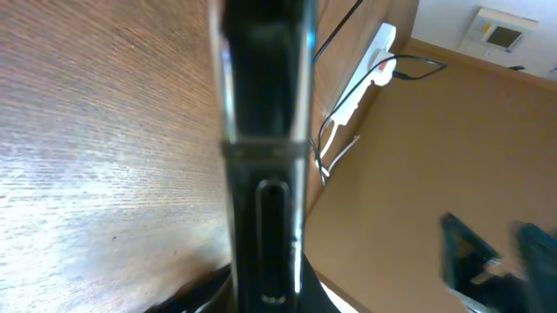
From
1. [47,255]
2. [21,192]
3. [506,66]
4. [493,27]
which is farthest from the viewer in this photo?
[506,66]

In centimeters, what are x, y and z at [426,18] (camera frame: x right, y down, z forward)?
(41.4, -39.0, 78.9)

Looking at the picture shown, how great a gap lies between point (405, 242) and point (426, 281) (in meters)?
0.123

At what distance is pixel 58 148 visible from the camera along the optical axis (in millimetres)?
142

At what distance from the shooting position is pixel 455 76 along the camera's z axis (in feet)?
2.846

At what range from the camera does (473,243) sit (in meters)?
0.314

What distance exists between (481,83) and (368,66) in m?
0.538

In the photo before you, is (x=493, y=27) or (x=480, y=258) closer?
(x=480, y=258)

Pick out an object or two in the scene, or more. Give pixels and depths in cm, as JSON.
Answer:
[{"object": "socket", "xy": [364, 67], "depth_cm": 53.6}]

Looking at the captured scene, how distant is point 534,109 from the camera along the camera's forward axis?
78.4 cm

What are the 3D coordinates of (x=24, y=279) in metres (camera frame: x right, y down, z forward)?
(-0.148, 0.071, 0.163)

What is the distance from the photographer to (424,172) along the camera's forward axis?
86.0cm

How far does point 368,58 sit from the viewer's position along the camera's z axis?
0.535 meters

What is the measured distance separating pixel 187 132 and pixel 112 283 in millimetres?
144

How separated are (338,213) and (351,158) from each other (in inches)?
7.26

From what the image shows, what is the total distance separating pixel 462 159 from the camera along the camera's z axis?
830 mm

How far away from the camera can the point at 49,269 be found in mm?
173

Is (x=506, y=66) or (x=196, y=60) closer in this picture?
(x=196, y=60)
